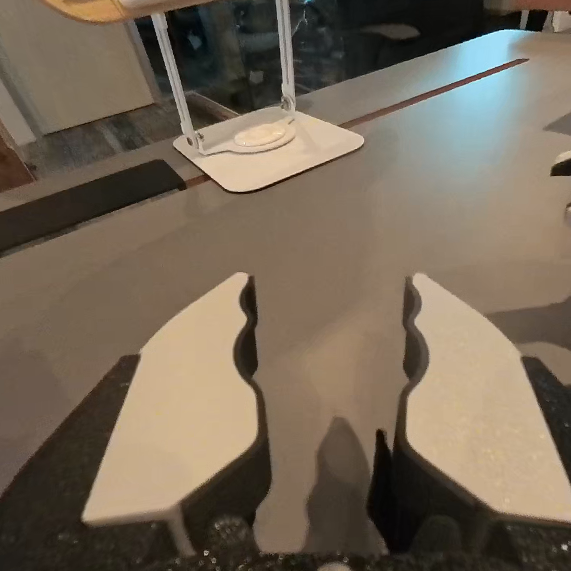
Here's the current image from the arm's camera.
Which lies at the greater depth: the spot at x=137, y=525 or the spot at x=385, y=435? Answer in JSON.
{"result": "spot at x=385, y=435"}
Depth estimate for the spot at x=196, y=390, please. I need it in inches. Answer in JSON.
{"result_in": 3.3}
Checking: how far is the spot at x=510, y=173 from my camera right now (inches)? Answer in JSON.
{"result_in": 13.7}
